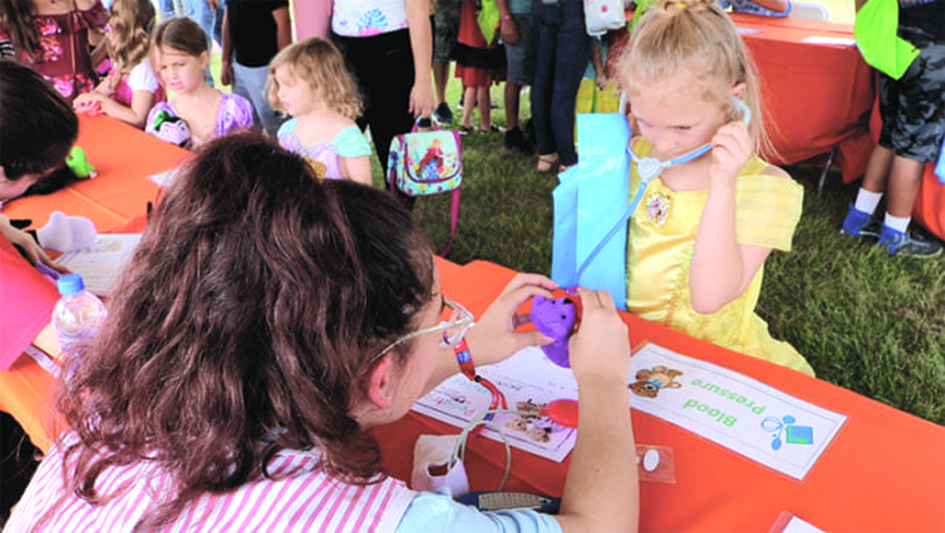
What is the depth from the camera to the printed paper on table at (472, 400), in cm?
110.4
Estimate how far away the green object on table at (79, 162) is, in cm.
209.4
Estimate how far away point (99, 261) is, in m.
1.617
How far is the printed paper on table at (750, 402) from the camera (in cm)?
103.3
